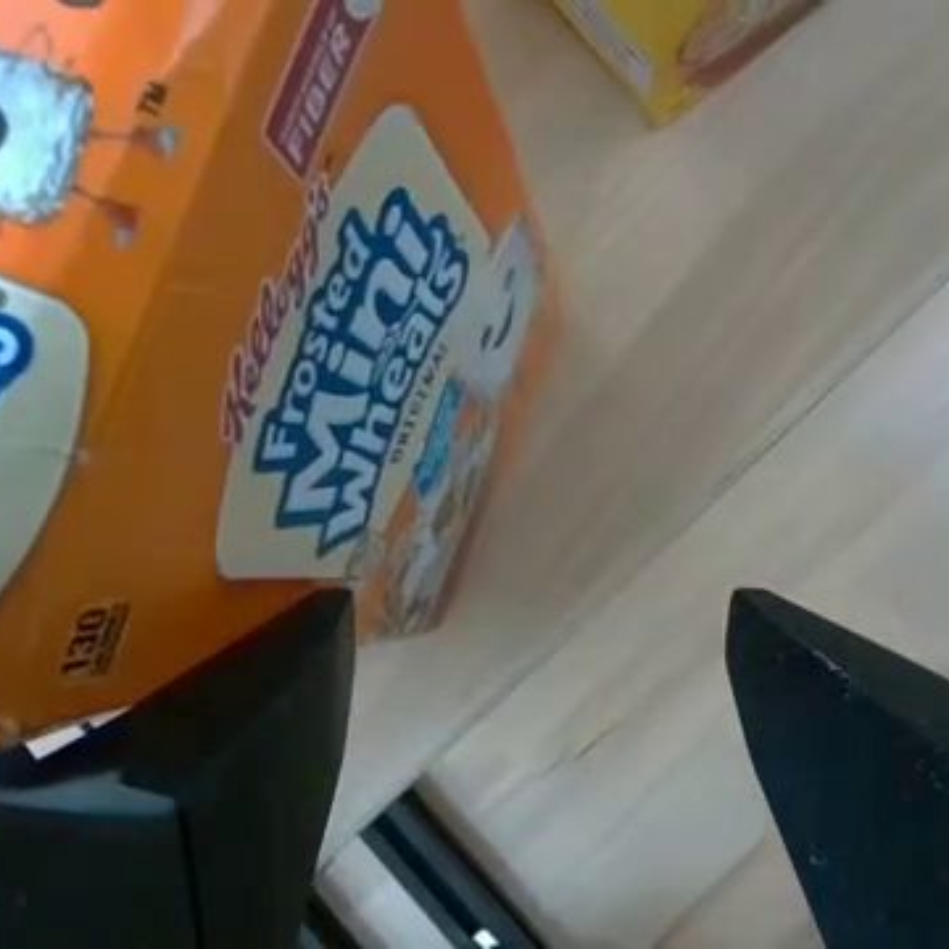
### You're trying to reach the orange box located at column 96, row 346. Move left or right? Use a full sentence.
To center on the orange box located at column 96, row 346, the arm must translate left.

